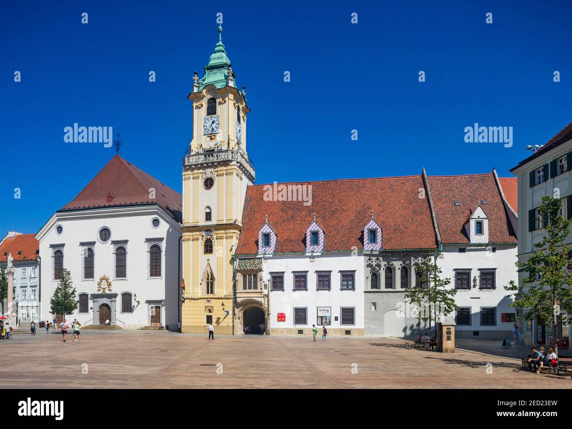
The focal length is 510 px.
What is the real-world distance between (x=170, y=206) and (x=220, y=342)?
2727cm

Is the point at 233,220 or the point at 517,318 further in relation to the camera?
the point at 233,220

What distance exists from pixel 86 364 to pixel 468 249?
36.7 meters

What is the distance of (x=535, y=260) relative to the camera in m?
27.1

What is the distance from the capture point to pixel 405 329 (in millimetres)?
49215

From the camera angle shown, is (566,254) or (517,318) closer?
(566,254)

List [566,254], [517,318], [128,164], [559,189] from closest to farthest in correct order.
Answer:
[566,254], [559,189], [517,318], [128,164]

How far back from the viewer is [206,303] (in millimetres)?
54308

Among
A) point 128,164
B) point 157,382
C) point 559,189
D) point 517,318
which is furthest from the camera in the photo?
point 128,164

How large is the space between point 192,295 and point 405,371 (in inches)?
1368

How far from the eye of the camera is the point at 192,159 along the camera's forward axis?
57345mm

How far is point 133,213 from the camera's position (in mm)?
60556

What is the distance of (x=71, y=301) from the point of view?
191ft

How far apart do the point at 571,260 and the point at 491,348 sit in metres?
10.8

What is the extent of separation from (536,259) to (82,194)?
5492 centimetres

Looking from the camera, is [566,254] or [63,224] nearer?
[566,254]

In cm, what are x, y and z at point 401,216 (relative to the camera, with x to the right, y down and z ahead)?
(1208, 23, 5299)

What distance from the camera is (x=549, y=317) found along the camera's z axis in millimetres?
26911

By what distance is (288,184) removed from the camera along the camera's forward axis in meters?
59.2

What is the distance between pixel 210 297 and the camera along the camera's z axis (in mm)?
54150

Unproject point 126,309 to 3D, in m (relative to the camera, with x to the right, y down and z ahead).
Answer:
(-18.67, 11.18, 59.53)

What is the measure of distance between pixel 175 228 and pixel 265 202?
11231 millimetres

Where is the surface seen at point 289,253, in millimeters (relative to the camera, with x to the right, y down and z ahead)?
(369, 3996, 52405)
